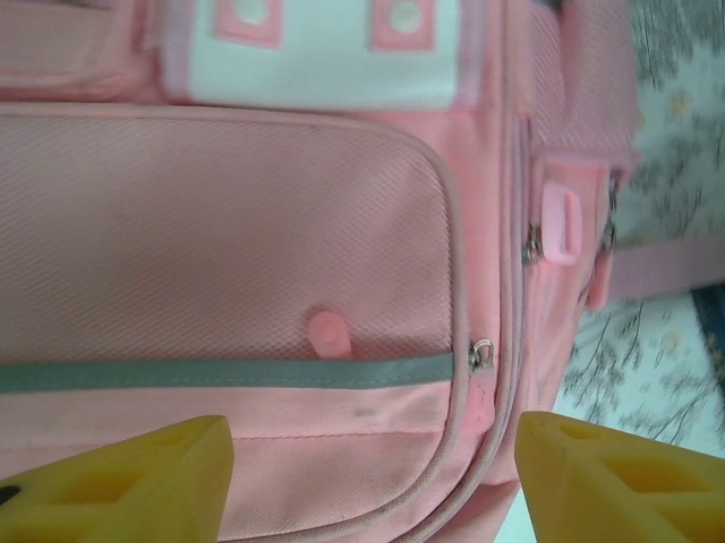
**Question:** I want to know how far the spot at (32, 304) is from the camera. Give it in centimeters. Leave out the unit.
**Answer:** 14.2

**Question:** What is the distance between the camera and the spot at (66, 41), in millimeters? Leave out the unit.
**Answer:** 144

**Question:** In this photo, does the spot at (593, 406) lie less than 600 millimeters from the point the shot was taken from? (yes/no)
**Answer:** yes

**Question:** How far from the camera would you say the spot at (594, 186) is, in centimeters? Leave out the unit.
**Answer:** 20.3

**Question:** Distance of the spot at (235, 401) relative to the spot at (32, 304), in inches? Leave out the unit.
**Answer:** 2.9

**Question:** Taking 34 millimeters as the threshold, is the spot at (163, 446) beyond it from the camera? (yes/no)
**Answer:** yes

